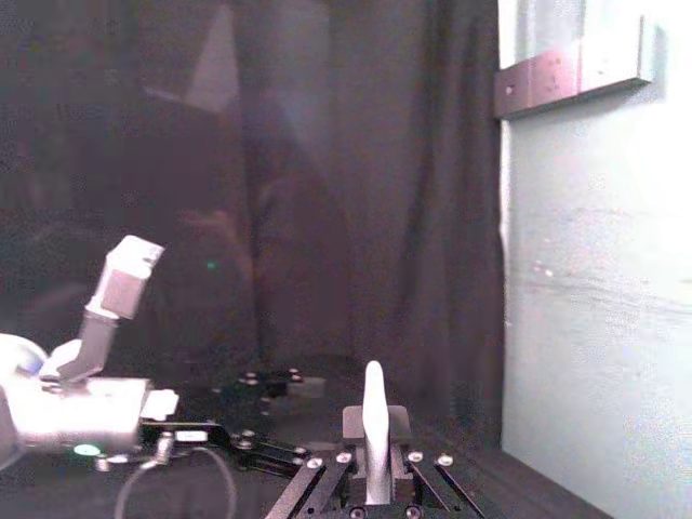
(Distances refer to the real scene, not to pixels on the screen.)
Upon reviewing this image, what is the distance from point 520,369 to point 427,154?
471 mm

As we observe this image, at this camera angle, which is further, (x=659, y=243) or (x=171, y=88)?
(x=171, y=88)

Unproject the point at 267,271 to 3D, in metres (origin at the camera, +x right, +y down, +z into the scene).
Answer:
(-0.150, 0.022, 0.822)

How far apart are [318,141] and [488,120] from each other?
1.103 feet

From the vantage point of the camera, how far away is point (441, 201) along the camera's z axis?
2.809 ft

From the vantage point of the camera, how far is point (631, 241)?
654 mm

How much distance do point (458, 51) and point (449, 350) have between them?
599mm

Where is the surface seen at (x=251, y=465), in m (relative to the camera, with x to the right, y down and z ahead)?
(-0.073, 0.160, 0.329)

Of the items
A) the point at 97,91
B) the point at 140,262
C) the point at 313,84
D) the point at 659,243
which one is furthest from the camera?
the point at 313,84

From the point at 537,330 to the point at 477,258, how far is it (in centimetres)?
17.7

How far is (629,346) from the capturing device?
0.666 metres

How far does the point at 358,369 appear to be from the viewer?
81.3 centimetres

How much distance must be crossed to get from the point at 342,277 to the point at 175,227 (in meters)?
0.327

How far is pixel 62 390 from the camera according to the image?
31.3 cm

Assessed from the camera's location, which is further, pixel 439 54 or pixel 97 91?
pixel 439 54

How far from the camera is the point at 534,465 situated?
832 mm

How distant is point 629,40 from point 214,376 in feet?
2.873

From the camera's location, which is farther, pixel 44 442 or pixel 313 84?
pixel 313 84

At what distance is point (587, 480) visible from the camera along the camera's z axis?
73.9cm

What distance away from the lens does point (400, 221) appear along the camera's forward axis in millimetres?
859

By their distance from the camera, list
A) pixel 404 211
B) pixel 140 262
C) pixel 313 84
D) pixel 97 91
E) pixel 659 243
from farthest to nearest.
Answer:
pixel 404 211, pixel 313 84, pixel 97 91, pixel 659 243, pixel 140 262

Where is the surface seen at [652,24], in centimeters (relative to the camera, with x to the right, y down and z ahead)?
(43.6, -33.6, 60.1)

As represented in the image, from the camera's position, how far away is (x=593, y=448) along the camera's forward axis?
72.6 cm
